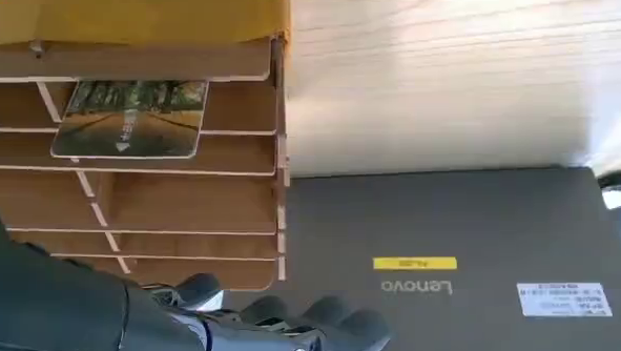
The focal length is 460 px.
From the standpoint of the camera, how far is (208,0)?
0.19m

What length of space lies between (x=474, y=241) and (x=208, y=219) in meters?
0.27

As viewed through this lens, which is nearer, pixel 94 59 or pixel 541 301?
pixel 94 59

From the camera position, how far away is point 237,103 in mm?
204

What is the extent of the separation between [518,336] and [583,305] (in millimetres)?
61

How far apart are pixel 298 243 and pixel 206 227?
204 millimetres

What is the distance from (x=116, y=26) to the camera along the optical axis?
182 mm

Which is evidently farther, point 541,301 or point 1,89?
point 541,301

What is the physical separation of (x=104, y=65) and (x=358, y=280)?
30.4cm

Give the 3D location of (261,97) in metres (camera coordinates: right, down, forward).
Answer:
(-0.023, -0.035, 0.206)

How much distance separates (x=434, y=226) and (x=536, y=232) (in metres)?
0.09

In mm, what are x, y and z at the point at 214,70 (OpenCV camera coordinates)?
(-38, -41, 180)

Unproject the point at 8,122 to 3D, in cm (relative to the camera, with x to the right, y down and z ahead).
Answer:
(-13.7, -2.4, 19.5)

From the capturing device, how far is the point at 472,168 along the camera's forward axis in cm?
49.2

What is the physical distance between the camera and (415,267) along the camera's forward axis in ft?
1.38

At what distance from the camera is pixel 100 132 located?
163mm

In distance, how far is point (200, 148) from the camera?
22.4 centimetres

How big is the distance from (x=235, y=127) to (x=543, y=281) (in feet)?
1.06

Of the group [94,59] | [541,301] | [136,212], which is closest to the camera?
[94,59]

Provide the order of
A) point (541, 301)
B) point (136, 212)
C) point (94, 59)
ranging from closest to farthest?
point (94, 59), point (136, 212), point (541, 301)

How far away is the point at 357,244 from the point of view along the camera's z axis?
441 millimetres

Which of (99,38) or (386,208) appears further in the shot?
(386,208)

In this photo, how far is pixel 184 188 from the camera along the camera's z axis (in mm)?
264
